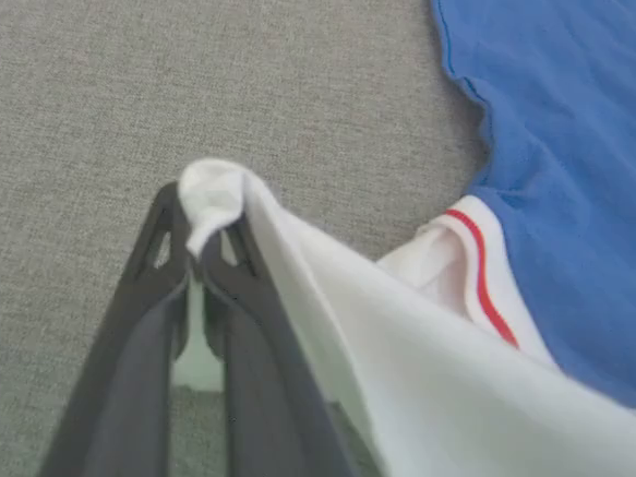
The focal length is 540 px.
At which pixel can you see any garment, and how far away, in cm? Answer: (624, 115), 23 cm
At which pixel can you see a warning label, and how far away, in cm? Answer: not in the image
